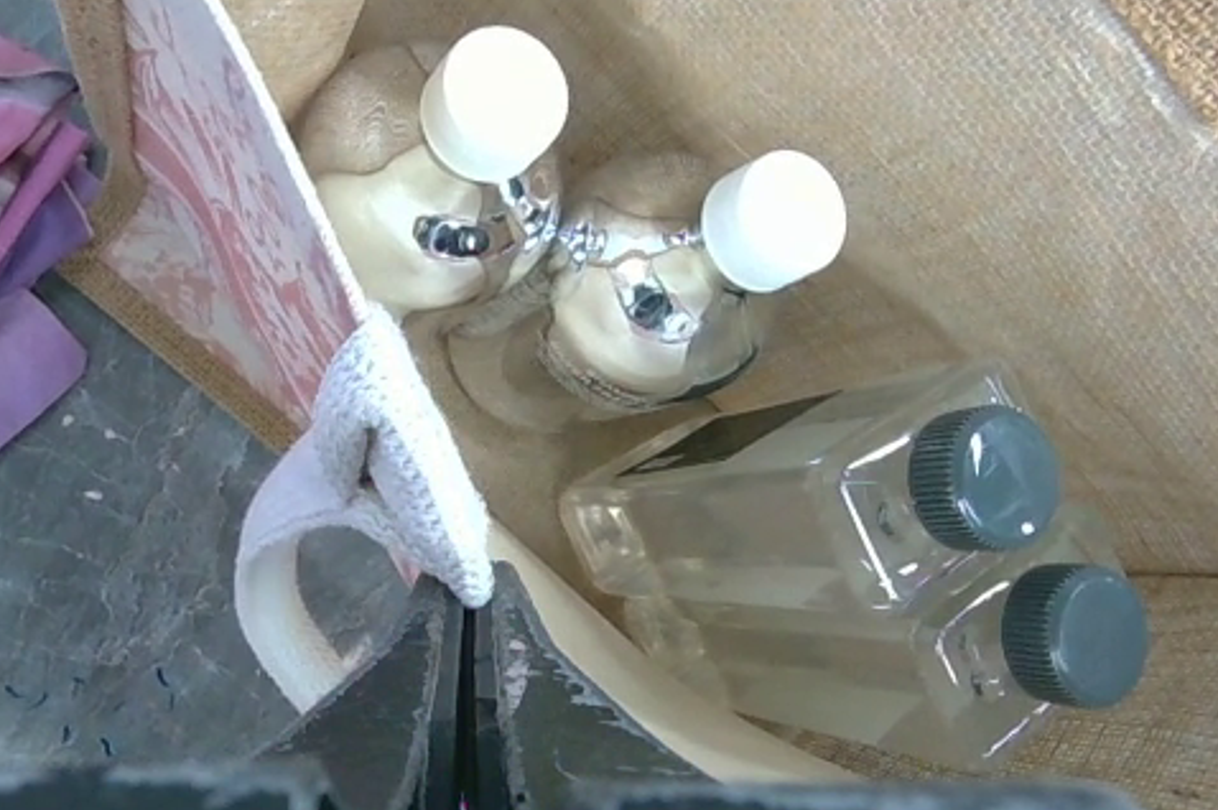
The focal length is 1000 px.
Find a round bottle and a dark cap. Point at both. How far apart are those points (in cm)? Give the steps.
Round bottle: pixel (426, 141), depth ≈ 23.4 cm
Dark cap: pixel (1071, 617), depth ≈ 23.7 cm
Offset across the image ≈ 19.1 cm
Depth offset = 23.7 - 23.4 = 0.3 cm
Distance = √(offset across the image² + depth offset²) = √(19.1² + 0.3²) = 19.1 cm
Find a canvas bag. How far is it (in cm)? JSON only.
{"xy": [1020, 36], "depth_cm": 20.8}
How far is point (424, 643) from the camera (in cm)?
11.3
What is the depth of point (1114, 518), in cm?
30.7
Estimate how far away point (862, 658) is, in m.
0.26
